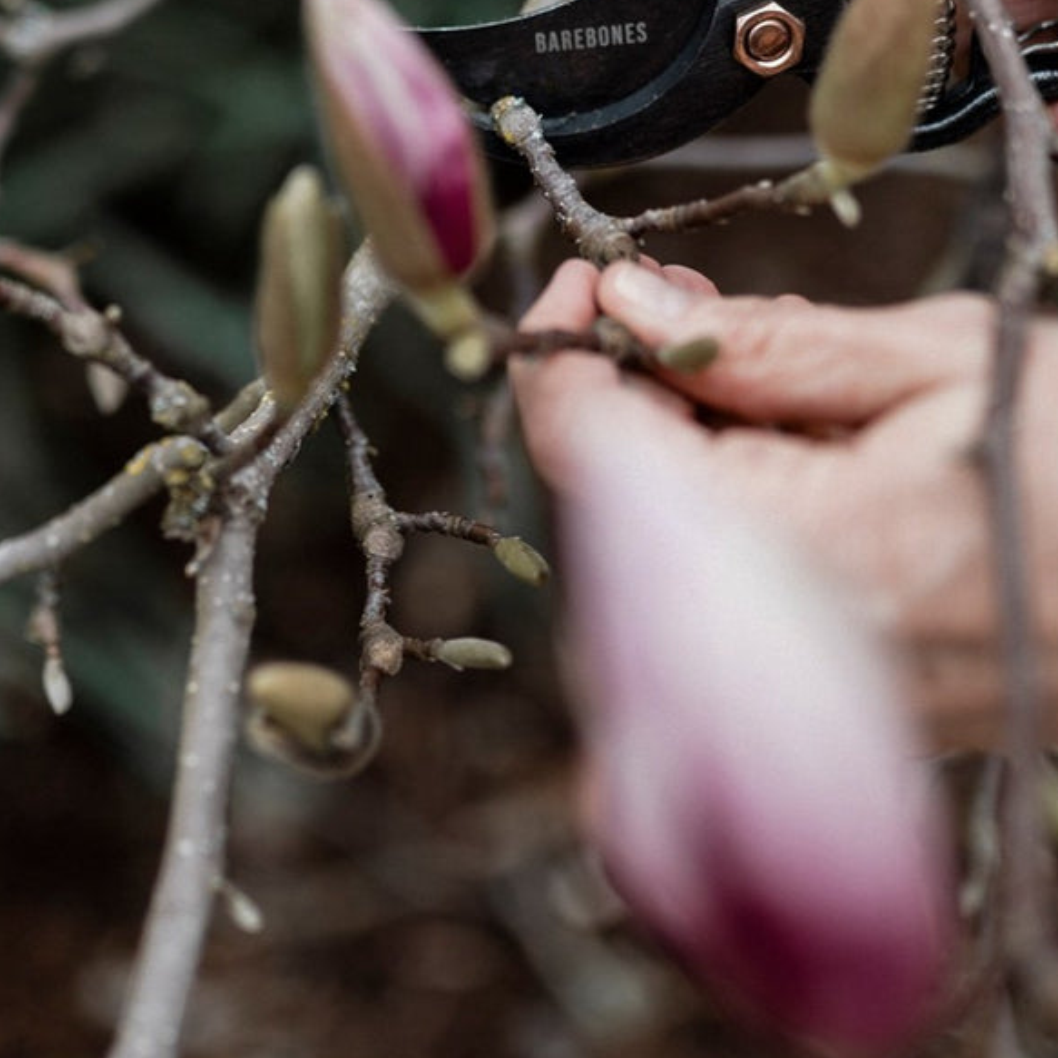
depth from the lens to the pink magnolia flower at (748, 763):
34.8 cm
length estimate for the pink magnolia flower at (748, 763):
9.2 cm
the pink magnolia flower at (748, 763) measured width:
4.4 cm
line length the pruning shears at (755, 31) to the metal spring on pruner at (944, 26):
3.8 cm
